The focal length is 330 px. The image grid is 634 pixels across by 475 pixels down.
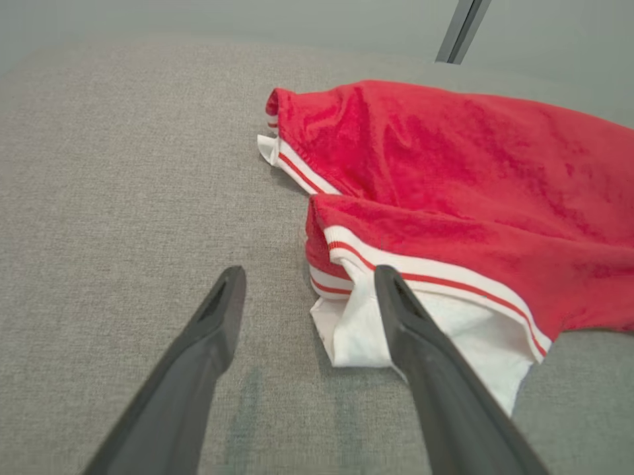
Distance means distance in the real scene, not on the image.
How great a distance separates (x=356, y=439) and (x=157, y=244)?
0.503 ft

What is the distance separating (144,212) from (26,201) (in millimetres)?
78

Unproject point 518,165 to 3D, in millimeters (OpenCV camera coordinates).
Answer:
(155, -55, 249)

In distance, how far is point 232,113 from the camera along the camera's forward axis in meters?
0.280

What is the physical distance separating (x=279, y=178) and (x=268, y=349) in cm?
12.0

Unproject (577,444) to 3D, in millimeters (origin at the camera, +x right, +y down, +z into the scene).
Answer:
(144, 115, 175)

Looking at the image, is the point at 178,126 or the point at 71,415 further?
the point at 178,126

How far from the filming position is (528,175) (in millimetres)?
249

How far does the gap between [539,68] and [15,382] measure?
99.0 cm

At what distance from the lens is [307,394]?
0.166 metres

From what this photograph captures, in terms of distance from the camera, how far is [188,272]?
189 millimetres

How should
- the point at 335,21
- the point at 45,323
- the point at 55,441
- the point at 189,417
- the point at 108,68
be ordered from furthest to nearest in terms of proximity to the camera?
the point at 335,21, the point at 108,68, the point at 45,323, the point at 55,441, the point at 189,417

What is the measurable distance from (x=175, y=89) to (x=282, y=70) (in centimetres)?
11.3

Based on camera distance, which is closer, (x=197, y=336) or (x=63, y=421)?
(x=197, y=336)

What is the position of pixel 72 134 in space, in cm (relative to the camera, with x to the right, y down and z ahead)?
(-18.8, -8.0, 24.5)

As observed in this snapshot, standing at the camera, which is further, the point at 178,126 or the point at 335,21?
the point at 335,21

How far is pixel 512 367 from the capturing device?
0.585 ft

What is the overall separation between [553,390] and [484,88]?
33.5 centimetres

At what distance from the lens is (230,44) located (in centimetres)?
38.1

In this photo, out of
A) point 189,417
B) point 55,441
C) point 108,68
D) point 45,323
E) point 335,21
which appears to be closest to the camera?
point 189,417

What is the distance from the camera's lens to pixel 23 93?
28.1 cm

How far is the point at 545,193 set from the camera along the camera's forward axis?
0.813 feet

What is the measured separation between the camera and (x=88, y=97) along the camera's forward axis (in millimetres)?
277
